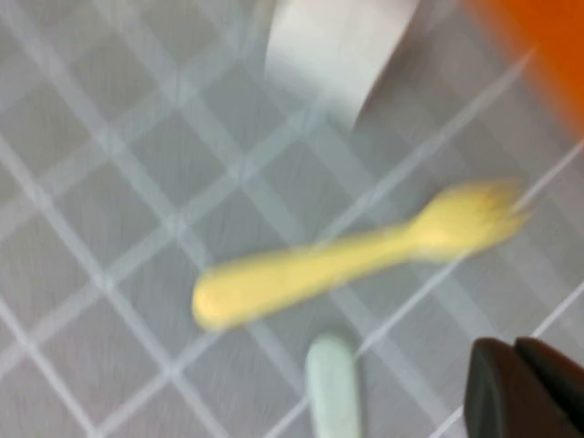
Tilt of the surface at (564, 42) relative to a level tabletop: 90°
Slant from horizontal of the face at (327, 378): 3°
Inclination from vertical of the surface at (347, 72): 28°
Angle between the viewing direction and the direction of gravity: 13°
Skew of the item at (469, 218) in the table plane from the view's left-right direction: 20°
